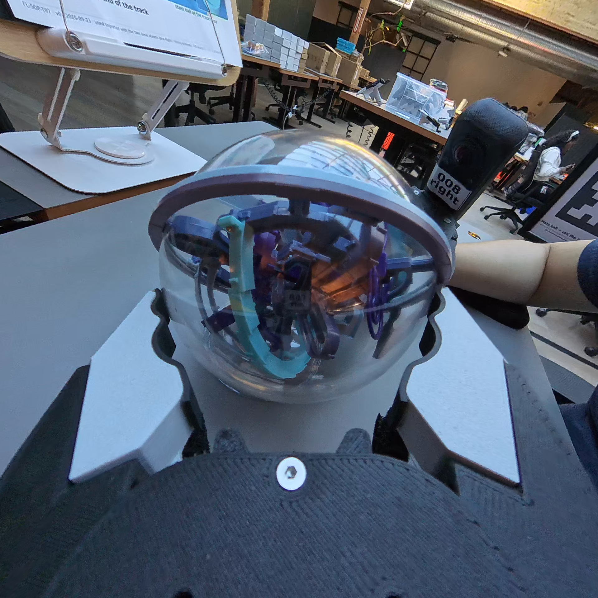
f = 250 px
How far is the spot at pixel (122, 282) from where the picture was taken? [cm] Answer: Looks like 23.1 centimetres.
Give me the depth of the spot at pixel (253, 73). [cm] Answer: 229.9 centimetres, roughly.
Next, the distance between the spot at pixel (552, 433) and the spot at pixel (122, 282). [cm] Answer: About 28.5 centimetres.
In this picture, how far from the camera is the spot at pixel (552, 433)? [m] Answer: 0.060 metres.
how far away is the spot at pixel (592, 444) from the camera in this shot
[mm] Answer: Estimated at 263 millimetres.
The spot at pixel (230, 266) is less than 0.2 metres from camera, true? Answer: yes
